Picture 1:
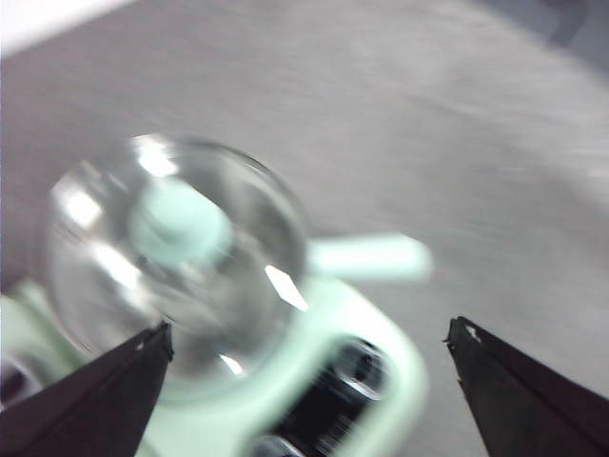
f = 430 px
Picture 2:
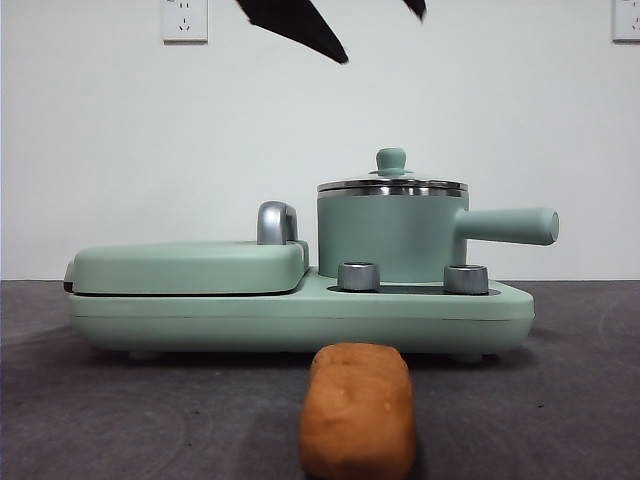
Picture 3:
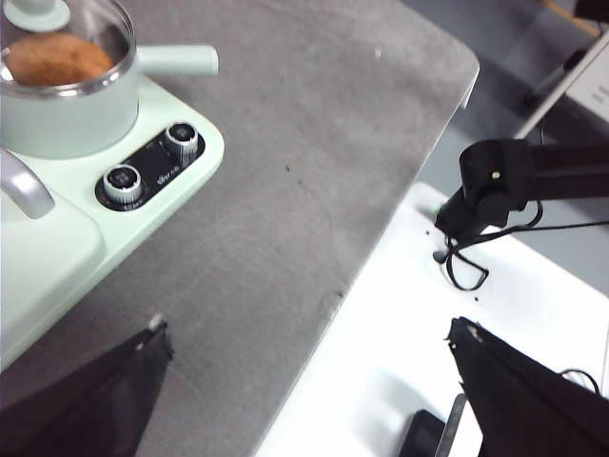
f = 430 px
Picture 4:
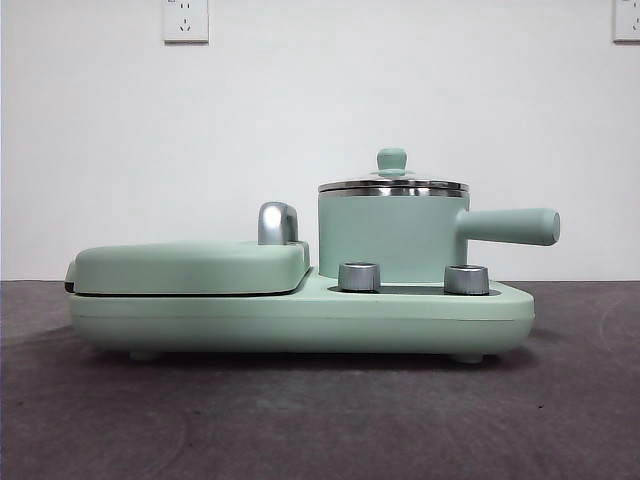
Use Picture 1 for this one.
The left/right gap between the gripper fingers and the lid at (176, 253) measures 7 centimeters to the left.
